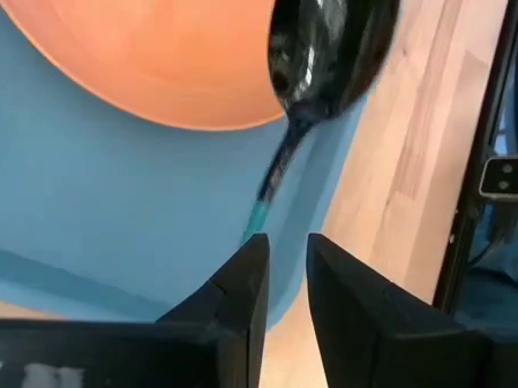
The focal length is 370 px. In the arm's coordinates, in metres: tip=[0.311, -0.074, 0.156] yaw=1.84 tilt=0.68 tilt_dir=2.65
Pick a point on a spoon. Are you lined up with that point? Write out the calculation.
Spoon: pixel (335, 13)
Going straight down, the gripper lands at: (152, 238)
Gap right in the picture ≈ 0.011 m
Gap up in the picture ≈ 0.072 m
Picture right, in the arm's axes = (cos(yaw), sin(yaw)) = (cos(1.84), sin(1.84)) = (-0.266, 0.964)
Picture up, in the arm's axes = (-sin(yaw), cos(yaw)) = (-0.964, -0.266)
Move = gap right × picture right + gap up × picture up = 0.011 × (-0.266, 0.964) + 0.072 × (-0.964, -0.266) = (-0.072, -0.009) m
New position = tip + move = (0.311, -0.074) + (-0.072, -0.009) = (0.239, -0.083) m
Distance to move = √((-0.072)² + (-0.009)²) = 0.073 m
Lined up (within 0.02 m)? 0.073 ≥ 0.02, so no
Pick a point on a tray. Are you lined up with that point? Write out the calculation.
Tray: pixel (64, 207)
Going straight down, the gripper lands at: (152, 238)
Gap right in the picture ≈ -0.053 m
Gap up in the picture ≈ 0.020 m
Picture right, in the arm's axes = (cos(yaw), sin(yaw)) = (cos(1.84), sin(1.84)) = (-0.266, 0.964)
Picture up, in the arm's axes = (-sin(yaw), cos(yaw)) = (-0.964, -0.266)
Move = gap right × picture right + gap up × picture up = -0.053 × (-0.266, 0.964) + 0.020 × (-0.964, -0.266) = (-0.005, -0.056) m
New position = tip + move = (0.311, -0.074) + (-0.005, -0.056) = (0.306, -0.130) m
Distance to move = √((-0.005)² + (-0.056)²) = 0.056 m
Lined up (within 0.02 m)? 0.056 ≥ 0.02, so no
